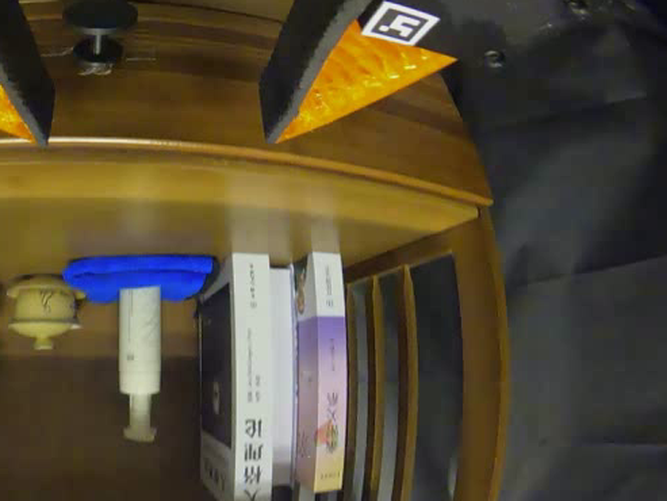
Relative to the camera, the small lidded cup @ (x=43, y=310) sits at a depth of 36.0cm.
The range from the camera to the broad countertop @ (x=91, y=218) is 25.9cm.
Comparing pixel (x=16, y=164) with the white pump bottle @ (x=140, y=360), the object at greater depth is the white pump bottle @ (x=140, y=360).
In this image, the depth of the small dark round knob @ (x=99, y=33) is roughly 16.1cm.
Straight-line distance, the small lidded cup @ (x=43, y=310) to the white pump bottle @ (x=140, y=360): 11.4cm.
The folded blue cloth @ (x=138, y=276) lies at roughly 35.3cm from the camera.
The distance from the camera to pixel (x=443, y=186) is 28.6cm.
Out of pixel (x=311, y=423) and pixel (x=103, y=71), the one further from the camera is pixel (x=311, y=423).
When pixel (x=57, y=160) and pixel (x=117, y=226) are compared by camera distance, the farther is pixel (x=117, y=226).
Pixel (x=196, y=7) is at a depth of 23.9cm.
